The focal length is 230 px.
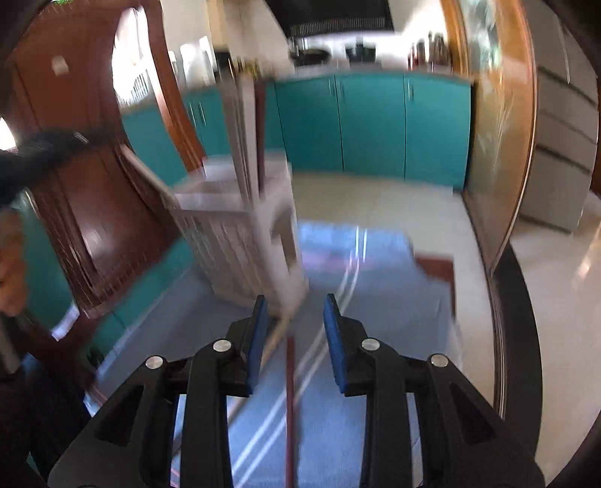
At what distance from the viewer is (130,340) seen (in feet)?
0.827

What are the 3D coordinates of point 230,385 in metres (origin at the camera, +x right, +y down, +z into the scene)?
(-0.022, 0.046, 0.063)

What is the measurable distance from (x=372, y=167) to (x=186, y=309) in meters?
1.410

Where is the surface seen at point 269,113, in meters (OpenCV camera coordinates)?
(-0.186, -0.833, 1.298)

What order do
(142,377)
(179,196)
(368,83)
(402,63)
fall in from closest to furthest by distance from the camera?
(142,377) < (179,196) < (368,83) < (402,63)

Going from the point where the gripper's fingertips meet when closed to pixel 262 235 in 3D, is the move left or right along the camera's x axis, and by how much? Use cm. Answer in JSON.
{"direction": "left", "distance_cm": 3.1}

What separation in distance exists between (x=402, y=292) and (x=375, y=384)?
0.204m

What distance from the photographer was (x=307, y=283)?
29.4 cm

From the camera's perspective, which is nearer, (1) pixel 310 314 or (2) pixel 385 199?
(1) pixel 310 314

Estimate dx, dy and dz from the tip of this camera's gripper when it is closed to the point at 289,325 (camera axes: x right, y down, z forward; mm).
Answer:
(-11, 58, 128)

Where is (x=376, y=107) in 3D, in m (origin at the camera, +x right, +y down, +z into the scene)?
(0.464, -0.806, 1.138)

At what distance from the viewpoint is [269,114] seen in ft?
4.263

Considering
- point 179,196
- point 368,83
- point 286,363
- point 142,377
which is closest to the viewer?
point 142,377

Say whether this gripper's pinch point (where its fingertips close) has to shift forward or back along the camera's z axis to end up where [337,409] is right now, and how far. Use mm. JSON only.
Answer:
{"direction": "forward", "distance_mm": 39}

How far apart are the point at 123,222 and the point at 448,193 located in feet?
5.314

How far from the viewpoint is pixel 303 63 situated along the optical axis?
1.238 meters

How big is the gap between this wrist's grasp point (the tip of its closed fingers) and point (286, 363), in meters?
0.125

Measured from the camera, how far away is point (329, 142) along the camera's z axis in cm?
140.8

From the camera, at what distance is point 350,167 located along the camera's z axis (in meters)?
1.469

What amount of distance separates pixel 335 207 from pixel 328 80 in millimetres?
800

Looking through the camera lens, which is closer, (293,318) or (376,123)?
(293,318)

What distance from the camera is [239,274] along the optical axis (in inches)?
9.62

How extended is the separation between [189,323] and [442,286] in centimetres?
32.2

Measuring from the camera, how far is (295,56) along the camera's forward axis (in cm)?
120.0

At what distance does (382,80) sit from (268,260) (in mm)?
1344

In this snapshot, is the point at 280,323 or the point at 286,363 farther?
the point at 280,323

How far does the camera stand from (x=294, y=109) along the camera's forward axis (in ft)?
4.393
